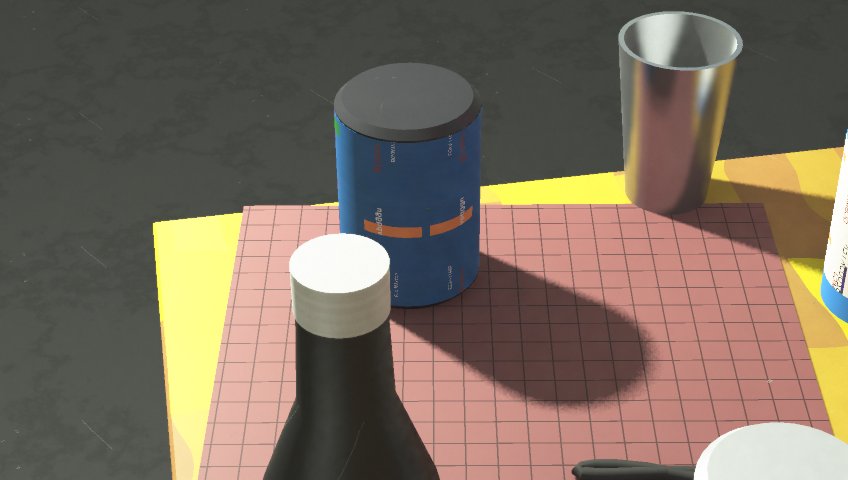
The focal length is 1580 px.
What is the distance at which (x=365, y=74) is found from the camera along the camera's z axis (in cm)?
80.9

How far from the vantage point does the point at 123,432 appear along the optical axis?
5.981 ft

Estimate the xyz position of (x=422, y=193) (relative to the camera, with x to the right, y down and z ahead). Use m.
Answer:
(-0.001, -0.023, 0.783)

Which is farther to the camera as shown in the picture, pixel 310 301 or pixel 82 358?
pixel 82 358

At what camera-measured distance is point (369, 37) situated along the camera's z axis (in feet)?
8.497

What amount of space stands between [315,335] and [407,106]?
1.061 ft

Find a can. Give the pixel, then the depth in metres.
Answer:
(412, 176), 0.776 metres

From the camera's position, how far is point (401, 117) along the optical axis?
0.774 m

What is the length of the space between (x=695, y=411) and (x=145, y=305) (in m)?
1.344

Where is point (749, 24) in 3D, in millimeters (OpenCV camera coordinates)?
(537, -356, 2615)

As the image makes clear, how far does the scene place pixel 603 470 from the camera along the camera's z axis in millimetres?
721

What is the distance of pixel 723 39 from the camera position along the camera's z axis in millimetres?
874

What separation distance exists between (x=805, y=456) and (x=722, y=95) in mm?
331

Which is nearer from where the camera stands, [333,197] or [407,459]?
[407,459]

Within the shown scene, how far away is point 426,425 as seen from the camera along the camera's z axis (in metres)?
0.756

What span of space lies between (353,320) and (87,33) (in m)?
2.236

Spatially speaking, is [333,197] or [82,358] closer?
[82,358]

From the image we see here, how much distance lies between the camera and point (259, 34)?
2.602m
